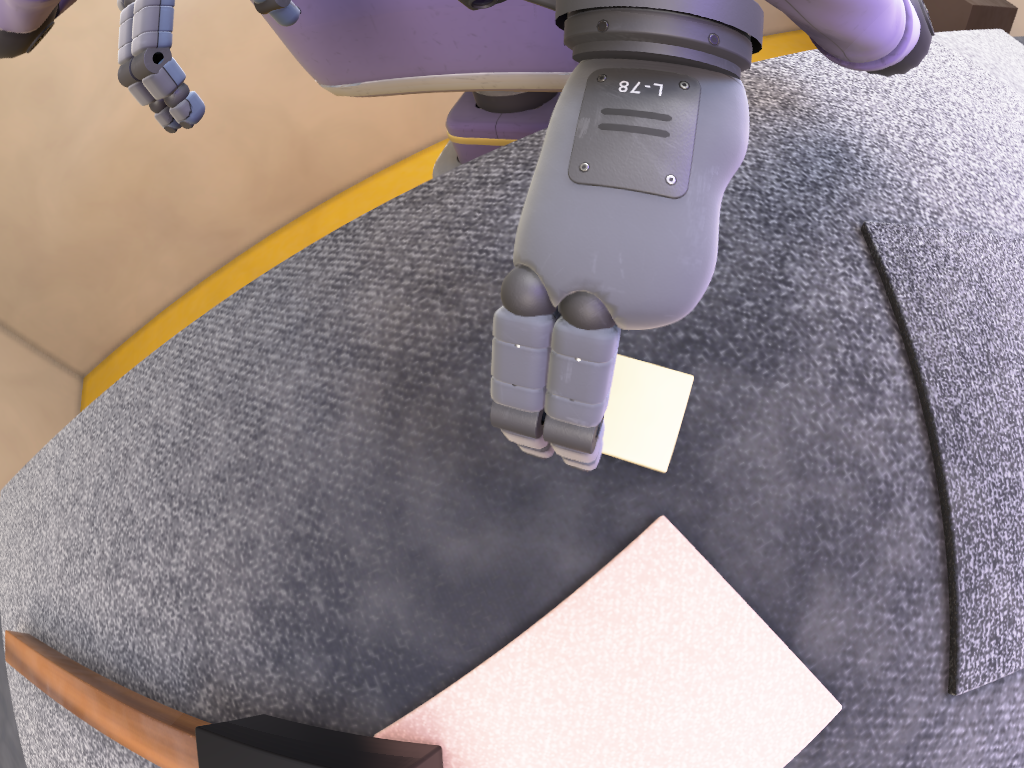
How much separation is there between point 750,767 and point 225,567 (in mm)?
338

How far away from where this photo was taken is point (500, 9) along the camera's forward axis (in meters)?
0.329

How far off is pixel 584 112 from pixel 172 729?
379 millimetres

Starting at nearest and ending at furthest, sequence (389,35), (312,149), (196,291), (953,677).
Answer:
(953,677)
(389,35)
(312,149)
(196,291)

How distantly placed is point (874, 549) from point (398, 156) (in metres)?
1.797

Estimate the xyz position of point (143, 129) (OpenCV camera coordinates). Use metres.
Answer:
(-1.150, -0.794, 1.042)

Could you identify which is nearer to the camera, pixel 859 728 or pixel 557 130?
pixel 557 130

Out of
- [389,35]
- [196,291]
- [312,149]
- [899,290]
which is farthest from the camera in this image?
[196,291]

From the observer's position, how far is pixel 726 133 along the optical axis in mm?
114

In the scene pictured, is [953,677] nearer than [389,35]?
Yes

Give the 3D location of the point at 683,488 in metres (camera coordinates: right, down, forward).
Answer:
(0.091, 0.055, 0.240)

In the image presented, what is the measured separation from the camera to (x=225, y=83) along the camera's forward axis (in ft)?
3.553

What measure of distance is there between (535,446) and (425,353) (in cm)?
15.5

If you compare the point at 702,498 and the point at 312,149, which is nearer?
the point at 702,498

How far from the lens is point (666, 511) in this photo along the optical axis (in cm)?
23.7

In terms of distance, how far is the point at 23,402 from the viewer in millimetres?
1199

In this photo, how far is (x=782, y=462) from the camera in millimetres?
233

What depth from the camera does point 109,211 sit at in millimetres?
1174

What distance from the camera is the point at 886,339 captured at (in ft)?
0.805

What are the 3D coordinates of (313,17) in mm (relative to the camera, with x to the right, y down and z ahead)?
(-207, -383, 371)

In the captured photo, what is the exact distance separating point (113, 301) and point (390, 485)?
1.955 meters

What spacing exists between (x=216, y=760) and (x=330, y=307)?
1.024 ft

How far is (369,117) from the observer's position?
1425 millimetres
